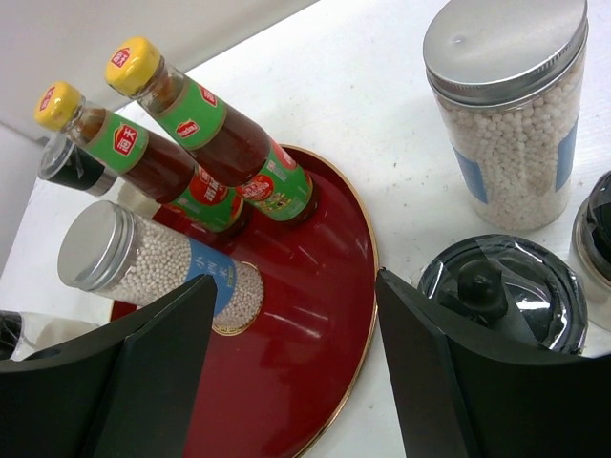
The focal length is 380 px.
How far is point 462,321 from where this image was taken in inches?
3.63

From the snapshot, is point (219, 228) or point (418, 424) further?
point (219, 228)

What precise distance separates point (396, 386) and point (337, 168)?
25.7 cm

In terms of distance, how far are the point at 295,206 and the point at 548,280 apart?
0.209 meters

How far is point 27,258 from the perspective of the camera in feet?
2.000

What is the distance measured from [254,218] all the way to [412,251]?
16.5 cm

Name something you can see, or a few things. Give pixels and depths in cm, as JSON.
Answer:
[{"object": "black-lidded shaker", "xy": [500, 290], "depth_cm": 11.7}]

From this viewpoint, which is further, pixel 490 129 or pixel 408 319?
pixel 490 129

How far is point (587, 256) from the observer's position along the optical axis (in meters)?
0.150

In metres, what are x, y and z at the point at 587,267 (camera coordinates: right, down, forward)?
(0.116, 0.015, 0.153)

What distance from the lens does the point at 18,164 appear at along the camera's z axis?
29.69 inches

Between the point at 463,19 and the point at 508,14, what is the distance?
17 millimetres

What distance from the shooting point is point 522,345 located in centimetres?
7.6

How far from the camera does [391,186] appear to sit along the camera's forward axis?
0.315m

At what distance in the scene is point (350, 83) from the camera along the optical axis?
1.256 feet

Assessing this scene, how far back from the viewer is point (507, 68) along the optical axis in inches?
5.37

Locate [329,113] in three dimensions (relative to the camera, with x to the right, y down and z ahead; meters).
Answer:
(0.023, -0.122, 0.382)

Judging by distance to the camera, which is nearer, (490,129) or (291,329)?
(490,129)
